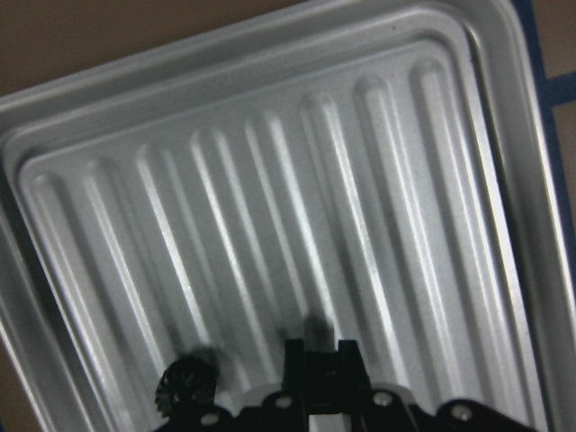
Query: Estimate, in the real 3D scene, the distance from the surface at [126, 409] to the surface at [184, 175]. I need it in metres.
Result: About 0.098 m.
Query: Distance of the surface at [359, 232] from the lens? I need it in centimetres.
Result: That's 15.7 cm.
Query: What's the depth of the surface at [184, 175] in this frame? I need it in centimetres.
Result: Close to 15.3 cm.
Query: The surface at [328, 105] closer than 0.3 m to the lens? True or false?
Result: True.
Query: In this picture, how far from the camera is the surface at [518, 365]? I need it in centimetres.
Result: That's 16.7 cm.
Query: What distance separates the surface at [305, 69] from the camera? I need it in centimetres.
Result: About 14.7 cm.
